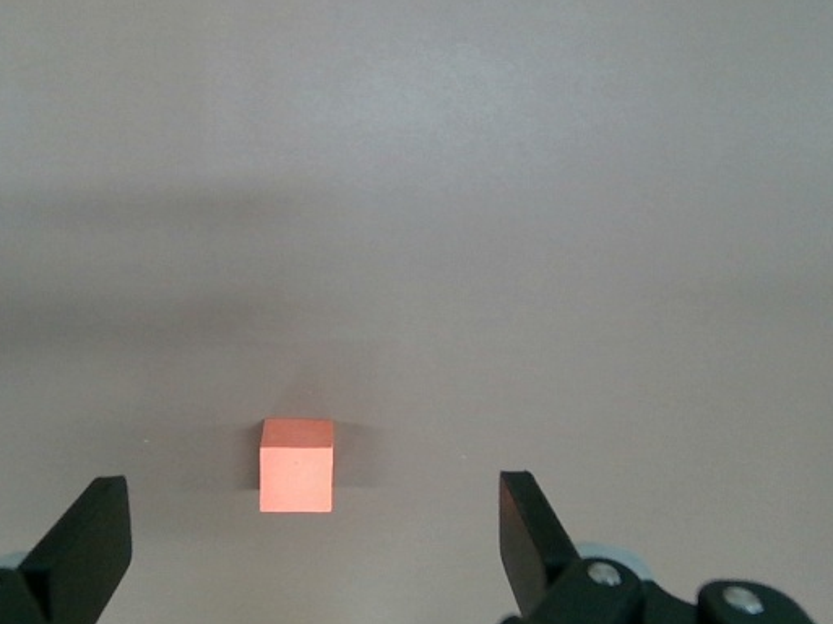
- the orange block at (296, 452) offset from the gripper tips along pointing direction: 13.9in
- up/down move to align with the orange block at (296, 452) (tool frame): 5.8in down
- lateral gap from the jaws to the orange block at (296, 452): 1.4in left
